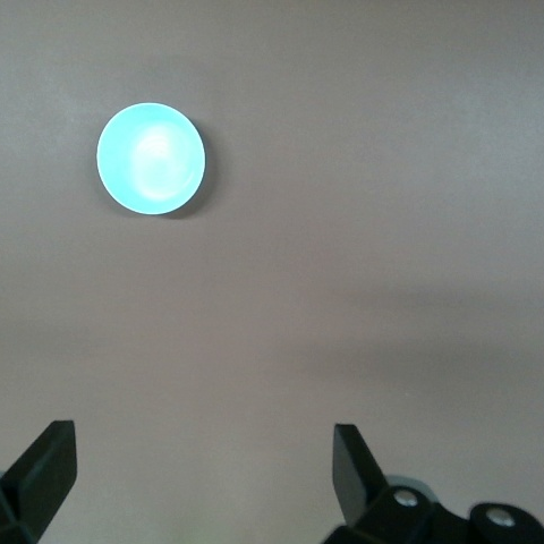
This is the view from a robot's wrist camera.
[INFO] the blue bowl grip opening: 119 mm.
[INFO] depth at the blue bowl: 507 mm.
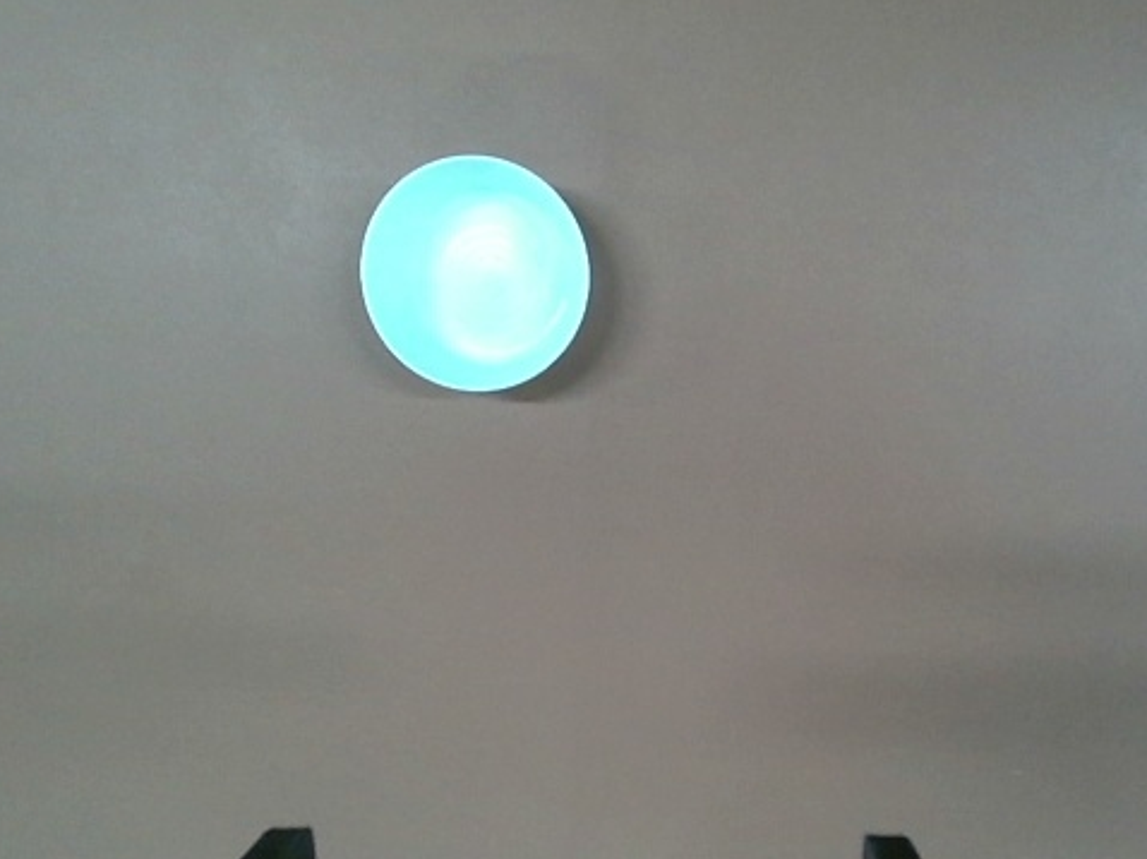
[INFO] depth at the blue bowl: 507 mm.
